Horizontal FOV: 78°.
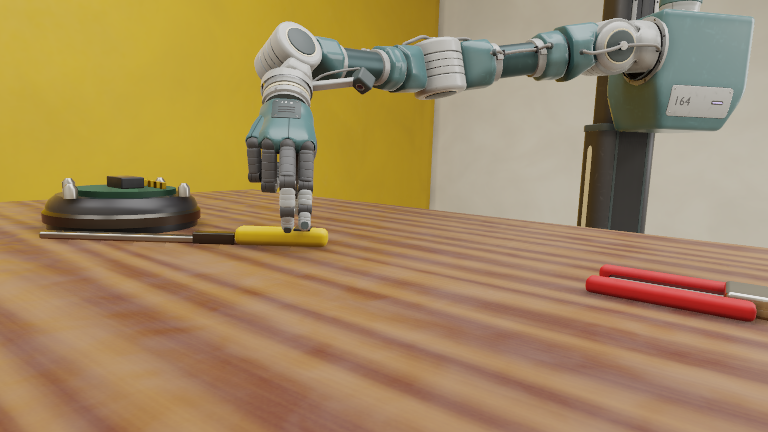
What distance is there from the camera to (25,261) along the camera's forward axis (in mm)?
453

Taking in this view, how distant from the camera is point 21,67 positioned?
59.52 inches

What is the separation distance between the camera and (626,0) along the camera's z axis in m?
1.035

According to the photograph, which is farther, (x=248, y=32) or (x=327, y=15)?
(x=327, y=15)

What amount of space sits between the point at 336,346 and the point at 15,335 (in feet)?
0.626

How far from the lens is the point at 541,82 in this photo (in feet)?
10.336

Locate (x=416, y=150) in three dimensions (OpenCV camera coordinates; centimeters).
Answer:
(23.9, -48.2, 348.3)

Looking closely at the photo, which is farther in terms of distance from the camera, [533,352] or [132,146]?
[132,146]

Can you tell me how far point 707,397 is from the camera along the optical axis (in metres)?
0.237

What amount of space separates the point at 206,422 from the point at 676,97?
3.282 feet

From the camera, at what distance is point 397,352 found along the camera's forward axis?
0.277 m

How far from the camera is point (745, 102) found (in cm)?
253.7

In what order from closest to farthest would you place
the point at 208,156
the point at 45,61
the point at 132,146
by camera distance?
the point at 45,61 < the point at 132,146 < the point at 208,156

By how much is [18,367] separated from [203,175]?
1.954 metres

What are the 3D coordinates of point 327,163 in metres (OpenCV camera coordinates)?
(-0.325, -0.302, 2.721)

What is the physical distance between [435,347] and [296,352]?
8.3 centimetres

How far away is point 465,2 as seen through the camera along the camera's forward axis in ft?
11.200

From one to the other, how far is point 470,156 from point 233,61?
1908 mm

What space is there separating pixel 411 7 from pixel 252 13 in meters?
1.397

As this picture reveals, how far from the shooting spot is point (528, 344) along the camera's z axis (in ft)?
0.972

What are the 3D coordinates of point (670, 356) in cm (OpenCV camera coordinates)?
(17.3, 8.5, 28.6)

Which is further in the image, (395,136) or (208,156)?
(395,136)

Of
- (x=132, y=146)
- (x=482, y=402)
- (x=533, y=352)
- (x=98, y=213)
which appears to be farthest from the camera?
(x=132, y=146)
